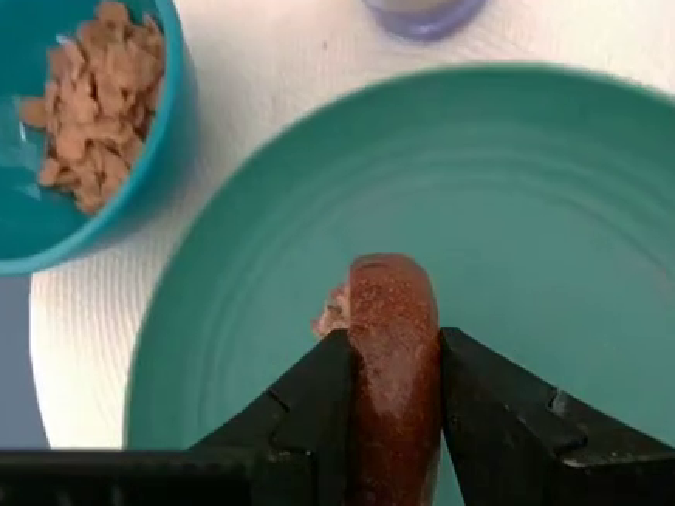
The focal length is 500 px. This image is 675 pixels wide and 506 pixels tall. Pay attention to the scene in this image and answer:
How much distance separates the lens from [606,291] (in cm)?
17.5

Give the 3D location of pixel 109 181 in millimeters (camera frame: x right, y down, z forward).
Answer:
(-114, -35, 247)

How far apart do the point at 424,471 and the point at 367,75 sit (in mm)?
192

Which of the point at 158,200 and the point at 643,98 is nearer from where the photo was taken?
the point at 643,98

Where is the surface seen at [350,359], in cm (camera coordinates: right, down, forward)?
(0.2, 1.9, 8.9)

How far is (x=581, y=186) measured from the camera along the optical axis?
0.578 feet

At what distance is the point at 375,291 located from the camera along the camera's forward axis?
98mm

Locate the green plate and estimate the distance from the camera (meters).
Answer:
(589, 274), 0.178 meters

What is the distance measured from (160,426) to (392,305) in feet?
0.477

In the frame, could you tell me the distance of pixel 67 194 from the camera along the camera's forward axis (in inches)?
10.54

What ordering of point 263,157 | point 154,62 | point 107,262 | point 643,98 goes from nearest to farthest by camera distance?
point 643,98
point 263,157
point 154,62
point 107,262

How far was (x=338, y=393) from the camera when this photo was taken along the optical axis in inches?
2.94

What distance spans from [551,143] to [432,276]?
2.58 inches

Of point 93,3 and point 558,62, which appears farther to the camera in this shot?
point 93,3

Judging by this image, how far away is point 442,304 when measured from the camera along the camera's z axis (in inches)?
7.69

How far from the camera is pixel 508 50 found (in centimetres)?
21.3

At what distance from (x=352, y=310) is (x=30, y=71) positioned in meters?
0.254

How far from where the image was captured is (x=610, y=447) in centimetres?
5.6
